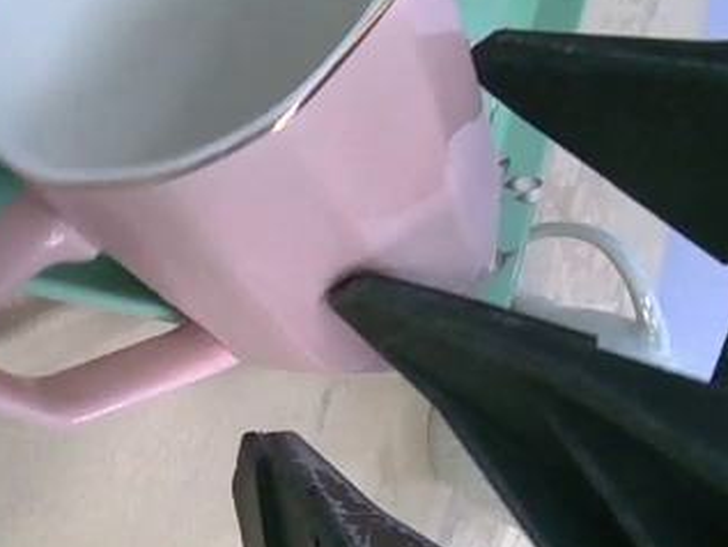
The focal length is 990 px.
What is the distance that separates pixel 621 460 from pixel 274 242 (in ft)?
0.216

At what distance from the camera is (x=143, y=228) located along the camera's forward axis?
0.506ft

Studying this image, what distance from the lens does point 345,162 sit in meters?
0.155

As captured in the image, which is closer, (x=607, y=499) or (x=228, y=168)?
(x=228, y=168)

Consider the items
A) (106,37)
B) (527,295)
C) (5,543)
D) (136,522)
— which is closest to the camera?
(106,37)

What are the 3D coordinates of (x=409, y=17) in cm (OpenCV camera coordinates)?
(0.6, -3.8, 15.0)

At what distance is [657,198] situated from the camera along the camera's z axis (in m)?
0.218

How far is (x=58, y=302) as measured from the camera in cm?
21.7

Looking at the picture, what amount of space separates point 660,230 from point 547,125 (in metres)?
0.505

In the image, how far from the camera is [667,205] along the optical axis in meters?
0.217

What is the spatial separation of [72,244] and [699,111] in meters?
0.115

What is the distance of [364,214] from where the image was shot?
16.5 cm

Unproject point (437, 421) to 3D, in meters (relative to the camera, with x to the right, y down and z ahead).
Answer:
(0.027, 0.061, 0.417)

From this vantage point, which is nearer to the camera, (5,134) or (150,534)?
(5,134)

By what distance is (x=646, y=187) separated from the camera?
21.5 centimetres

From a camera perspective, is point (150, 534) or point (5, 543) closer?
point (5, 543)

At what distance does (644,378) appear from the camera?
0.514ft

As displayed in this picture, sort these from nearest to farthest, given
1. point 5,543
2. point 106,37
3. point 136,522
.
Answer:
point 106,37 → point 5,543 → point 136,522

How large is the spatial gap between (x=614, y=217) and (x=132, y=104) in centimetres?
46.7

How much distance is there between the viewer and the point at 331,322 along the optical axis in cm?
18.0

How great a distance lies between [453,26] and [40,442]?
131 millimetres

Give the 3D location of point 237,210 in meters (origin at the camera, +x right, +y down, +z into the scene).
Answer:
(-0.020, -0.010, 0.152)

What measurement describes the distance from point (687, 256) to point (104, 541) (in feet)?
1.909
